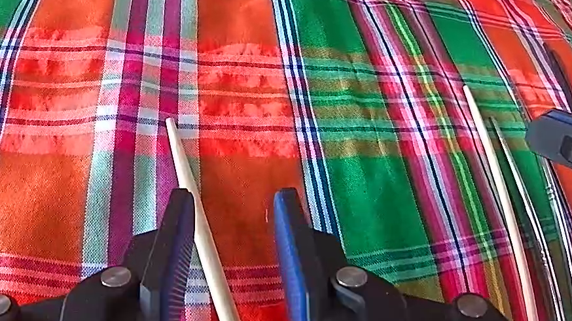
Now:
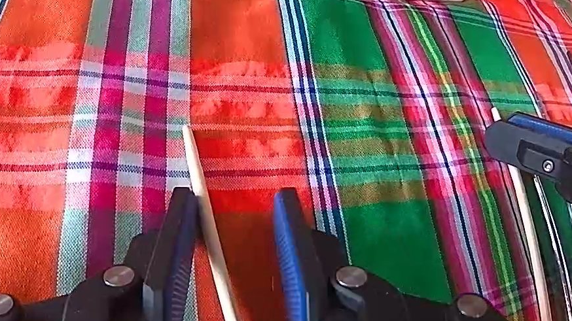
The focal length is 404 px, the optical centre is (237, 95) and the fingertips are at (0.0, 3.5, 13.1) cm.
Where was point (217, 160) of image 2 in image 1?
[220, 117]
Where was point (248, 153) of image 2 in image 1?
[245, 113]
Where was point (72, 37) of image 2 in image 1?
[100, 22]
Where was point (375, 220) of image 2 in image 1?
[355, 171]
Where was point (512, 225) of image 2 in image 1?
[484, 183]
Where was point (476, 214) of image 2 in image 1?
[448, 172]
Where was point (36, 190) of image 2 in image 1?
[69, 139]
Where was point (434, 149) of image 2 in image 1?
[407, 116]
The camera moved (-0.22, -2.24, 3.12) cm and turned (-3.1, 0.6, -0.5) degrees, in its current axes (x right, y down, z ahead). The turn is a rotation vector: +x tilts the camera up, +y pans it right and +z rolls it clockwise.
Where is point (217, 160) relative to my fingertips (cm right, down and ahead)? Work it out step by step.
Match in image 1: (220, 117)
Lens distortion: small
With the camera's turn undone = (220, 117) rotated by (3.1, -0.6, 0.5) degrees = (216, 95)
Parallax in y = 95 - 160 = -65 px
Pixels from centre = 95 - 95 = 0 px
Depth = (focal length * move down - pixels from centre * move ahead) / parallax = (404 * (-2.24) - 0 * 3.12) / (-65) = (-904.96 - 0) / (-65) = -904.96 / (-65) = 13.9 cm
Right of the camera = (x - centre x) * depth / focal length = (217 - 237) * 13.9 / 404 = -0.7 cm
Down from the camera = (y - centre y) * depth / focal length = (160 - 95) * 13.9 / 404 = 2.2 cm
Offset = (right, down, depth) - fingertips = (-0.7, 2.2, 13.9) - (0.0, 3.5, 13.1) = (-0.7, -1.3, 0.8) cm
Is that point where the fingertips would close? maybe
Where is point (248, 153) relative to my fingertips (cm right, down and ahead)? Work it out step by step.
Match in image 1: (245, 113)
Lens distortion: small
With the camera's turn undone = (245, 113) rotated by (3.1, -0.6, 0.5) degrees = (241, 91)
Parallax in y = 91 - 153 = -62 px
Pixels from centre = 91 - 95 = -4 px
Depth = (focal length * move down - pixels from centre * move ahead) / parallax = (404 * (-2.24) - (-4) * 3.12) / (-62) = (-904.96 - (-12.48)) / (-62) = -892.48 / (-62) = 14.4 cm
Right of the camera = (x - centre x) * depth / focal length = (248 - 237) * 14.4 / 404 = 0.4 cm
Down from the camera = (y - centre y) * depth / focal length = (153 - 95) * 14.4 / 404 = 2.1 cm
Offset = (right, down, depth) - fingertips = (0.4, 2.1, 14.4) - (0.0, 3.5, 13.1) = (0.4, -1.4, 1.3) cm
Is that point where the fingertips would close? no
